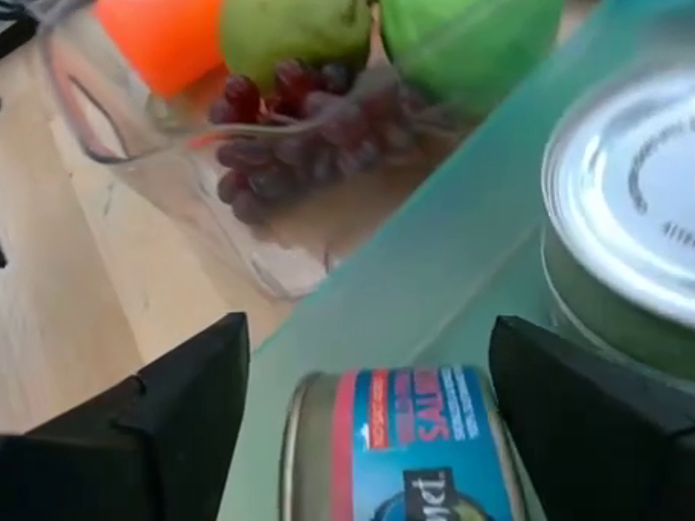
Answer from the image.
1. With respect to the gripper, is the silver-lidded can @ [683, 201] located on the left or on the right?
Right.
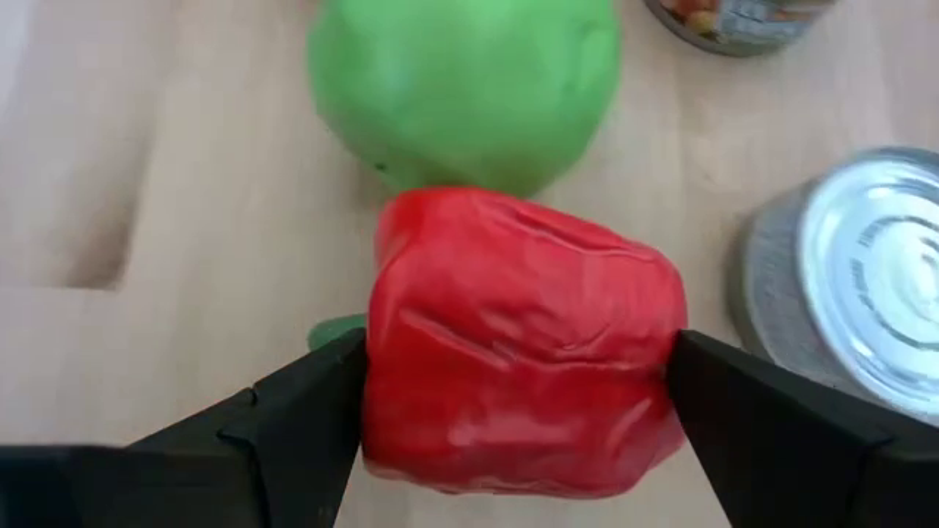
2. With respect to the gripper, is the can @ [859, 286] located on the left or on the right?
Right.
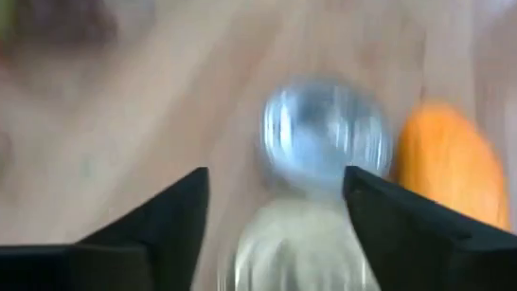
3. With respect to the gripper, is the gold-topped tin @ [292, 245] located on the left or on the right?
Right.
